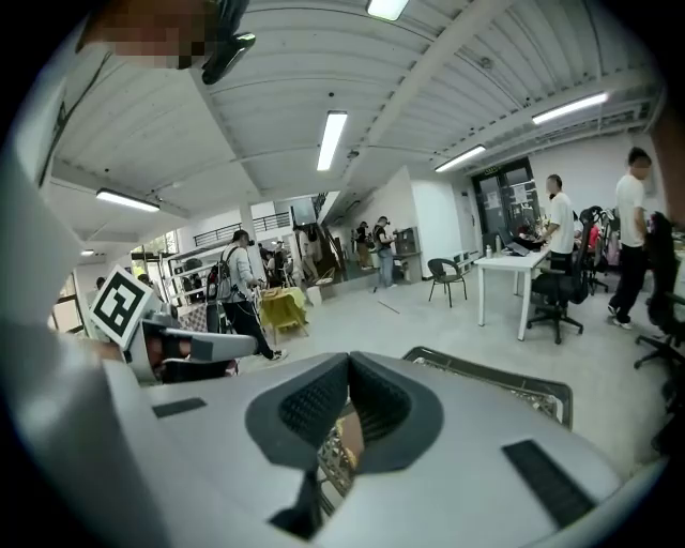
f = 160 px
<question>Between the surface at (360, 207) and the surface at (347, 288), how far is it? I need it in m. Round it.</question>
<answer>3.0</answer>
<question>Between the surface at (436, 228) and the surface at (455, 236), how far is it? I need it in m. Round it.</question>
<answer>0.7</answer>
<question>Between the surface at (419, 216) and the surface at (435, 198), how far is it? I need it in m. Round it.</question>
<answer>0.8</answer>
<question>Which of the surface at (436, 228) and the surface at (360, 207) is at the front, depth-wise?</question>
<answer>surface at (436, 228)</answer>
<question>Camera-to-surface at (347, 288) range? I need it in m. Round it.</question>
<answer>4.1</answer>
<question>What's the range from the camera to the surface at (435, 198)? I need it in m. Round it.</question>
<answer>3.5</answer>
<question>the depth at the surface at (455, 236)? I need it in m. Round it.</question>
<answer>3.7</answer>
